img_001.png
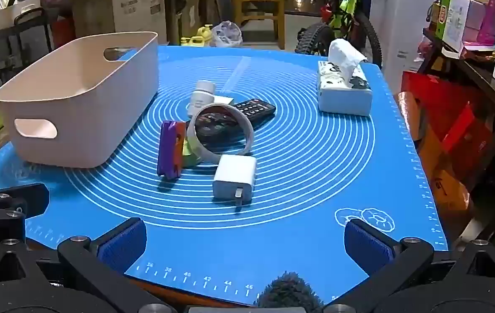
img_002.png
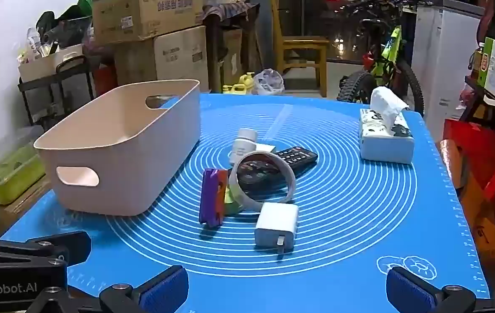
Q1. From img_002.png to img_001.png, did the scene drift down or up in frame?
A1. up

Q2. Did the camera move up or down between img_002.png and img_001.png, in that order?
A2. down

